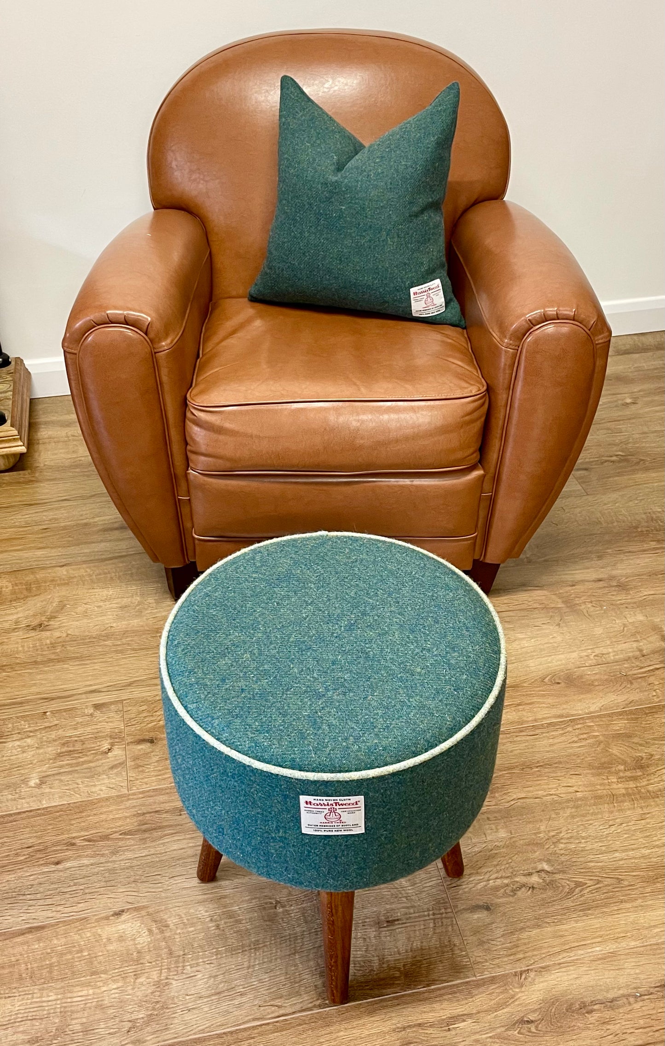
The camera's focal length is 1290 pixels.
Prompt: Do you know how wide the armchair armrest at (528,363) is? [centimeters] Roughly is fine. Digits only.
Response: 22

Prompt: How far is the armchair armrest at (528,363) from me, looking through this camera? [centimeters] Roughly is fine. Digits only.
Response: 216

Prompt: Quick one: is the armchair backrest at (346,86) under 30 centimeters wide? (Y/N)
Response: N.

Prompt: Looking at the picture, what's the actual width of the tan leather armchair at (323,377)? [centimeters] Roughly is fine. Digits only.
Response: 101

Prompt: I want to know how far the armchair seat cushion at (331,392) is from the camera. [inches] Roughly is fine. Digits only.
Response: 86

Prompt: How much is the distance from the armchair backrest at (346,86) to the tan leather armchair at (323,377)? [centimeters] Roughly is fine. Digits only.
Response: 68

